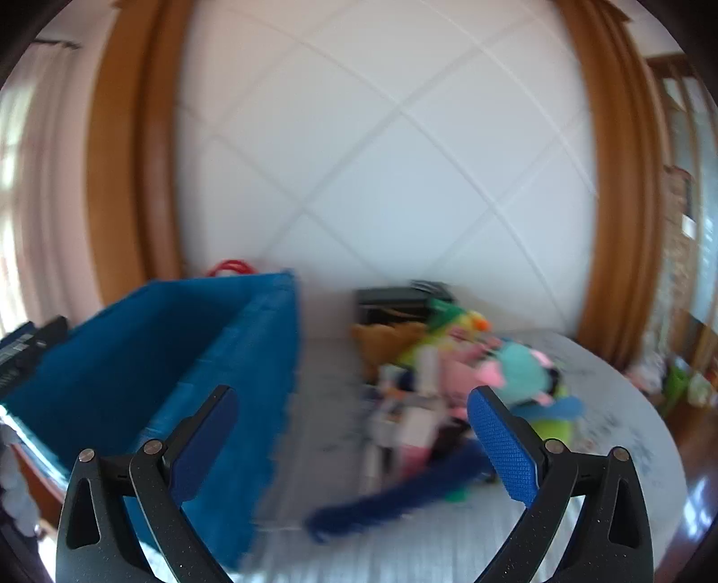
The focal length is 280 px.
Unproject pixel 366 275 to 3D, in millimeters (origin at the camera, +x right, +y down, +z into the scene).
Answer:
(37, -90, 834)

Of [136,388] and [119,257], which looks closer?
[136,388]

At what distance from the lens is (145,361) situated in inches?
19.50

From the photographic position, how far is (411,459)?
0.381 meters

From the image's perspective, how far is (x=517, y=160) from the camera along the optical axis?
685 mm

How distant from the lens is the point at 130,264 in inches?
25.84

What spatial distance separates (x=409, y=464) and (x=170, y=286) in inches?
26.56

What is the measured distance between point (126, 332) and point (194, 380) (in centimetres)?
41.2

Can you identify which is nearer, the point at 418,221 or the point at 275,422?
the point at 275,422

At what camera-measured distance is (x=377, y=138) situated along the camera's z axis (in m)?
0.687

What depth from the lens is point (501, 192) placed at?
72.9 centimetres

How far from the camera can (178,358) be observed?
2.033 feet

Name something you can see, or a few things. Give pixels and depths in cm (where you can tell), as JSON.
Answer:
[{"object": "pale patterned cloth", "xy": [605, 403]}, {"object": "black box", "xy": [395, 298], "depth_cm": 74.0}]

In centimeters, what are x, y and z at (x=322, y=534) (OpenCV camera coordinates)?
(-4.8, 35.1, 31.3)

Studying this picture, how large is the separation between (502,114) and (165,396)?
125.7 centimetres

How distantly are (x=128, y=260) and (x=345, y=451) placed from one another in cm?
83.3

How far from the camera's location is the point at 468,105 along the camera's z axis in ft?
2.070

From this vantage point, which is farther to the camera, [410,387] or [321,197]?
[321,197]
